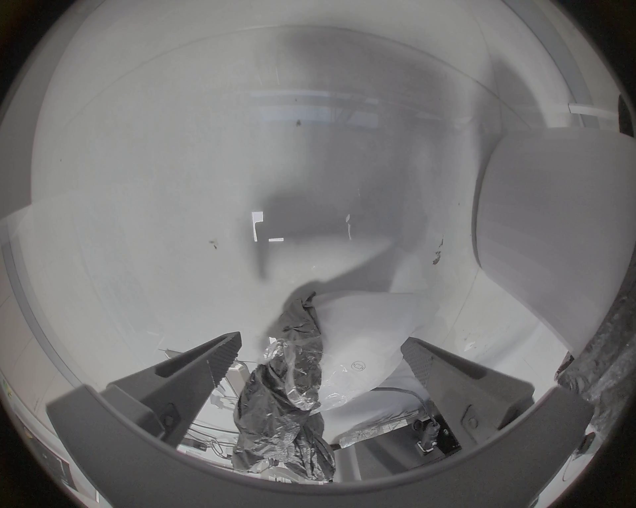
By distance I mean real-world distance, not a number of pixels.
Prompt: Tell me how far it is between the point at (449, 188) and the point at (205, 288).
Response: 0.229 m.

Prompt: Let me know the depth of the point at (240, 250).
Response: 0.123 m.

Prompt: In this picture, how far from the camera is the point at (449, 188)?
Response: 0.120 m.

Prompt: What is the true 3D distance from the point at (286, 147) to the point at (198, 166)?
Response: 0.064 m.

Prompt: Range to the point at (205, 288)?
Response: 0.132 m.

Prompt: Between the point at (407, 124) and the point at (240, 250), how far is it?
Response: 0.158 m.

